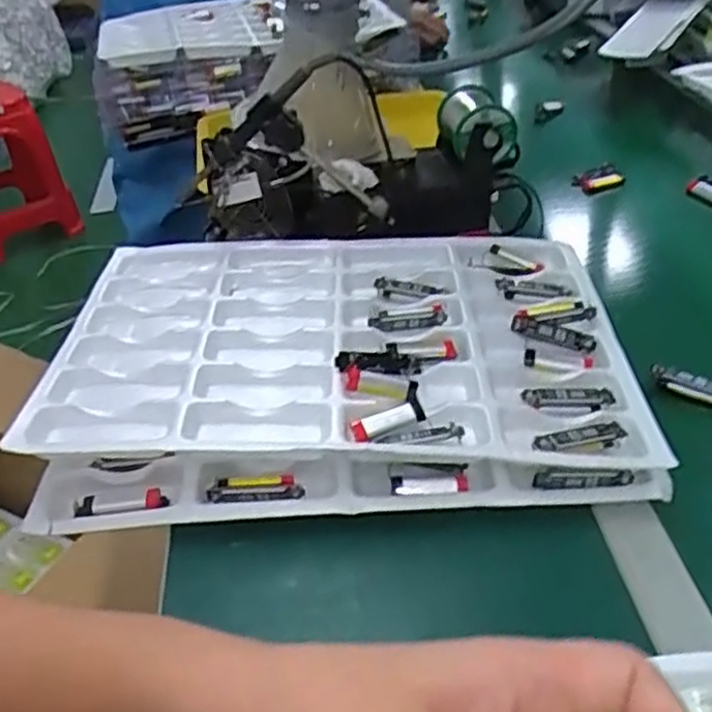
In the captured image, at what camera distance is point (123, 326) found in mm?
687

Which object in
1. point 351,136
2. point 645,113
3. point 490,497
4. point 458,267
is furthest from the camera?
point 645,113

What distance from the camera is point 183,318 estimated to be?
68.0cm

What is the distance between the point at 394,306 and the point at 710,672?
0.389 metres

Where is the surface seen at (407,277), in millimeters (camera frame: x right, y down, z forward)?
(50, -76, 745)

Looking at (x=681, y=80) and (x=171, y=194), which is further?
(x=171, y=194)

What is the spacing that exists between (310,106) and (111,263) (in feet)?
0.869

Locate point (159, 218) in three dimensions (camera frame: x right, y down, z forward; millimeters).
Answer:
(-488, -341, 1883)

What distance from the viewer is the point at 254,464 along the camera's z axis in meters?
0.562

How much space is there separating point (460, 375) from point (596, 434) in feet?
0.365

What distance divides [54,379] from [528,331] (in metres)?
0.388

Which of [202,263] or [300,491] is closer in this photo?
[300,491]

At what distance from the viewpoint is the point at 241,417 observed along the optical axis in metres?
0.567

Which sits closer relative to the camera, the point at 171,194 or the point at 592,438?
the point at 592,438

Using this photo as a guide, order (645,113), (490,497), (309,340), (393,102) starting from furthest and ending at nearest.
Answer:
1. (645,113)
2. (393,102)
3. (309,340)
4. (490,497)

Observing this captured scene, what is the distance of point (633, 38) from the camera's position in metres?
1.241

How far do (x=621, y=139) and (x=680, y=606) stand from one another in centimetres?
115.0

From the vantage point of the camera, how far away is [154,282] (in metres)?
0.743

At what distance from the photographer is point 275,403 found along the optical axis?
586mm

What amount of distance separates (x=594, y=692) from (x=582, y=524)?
12.34 inches

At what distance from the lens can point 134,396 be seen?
586 millimetres

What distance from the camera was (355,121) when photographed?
906mm

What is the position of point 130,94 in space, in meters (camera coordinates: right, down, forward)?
(-0.381, -0.442, 1.273)
